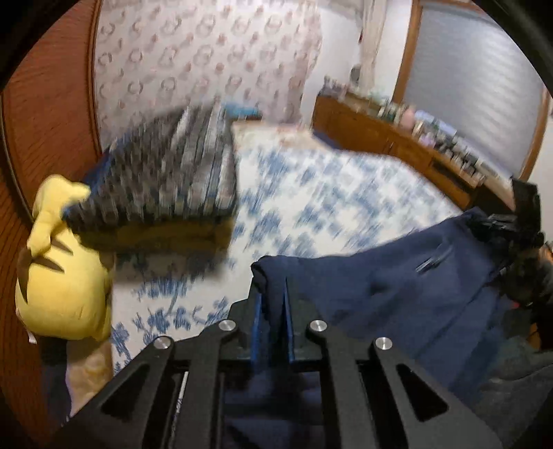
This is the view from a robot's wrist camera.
the spot at pixel (140, 149) vs the spot at pixel (189, 183) nearer camera	The spot at pixel (189, 183).
relative depth the spot at pixel (109, 289) wrt the spot at pixel (199, 174)	16.3 cm.
estimated 3D distance, the spot at pixel (114, 191) to the spot at pixel (189, 183)	8.1 cm.
depth of the spot at pixel (249, 61)	156.5 cm.
the spot at pixel (274, 210) z distance from camera	27.9 cm.
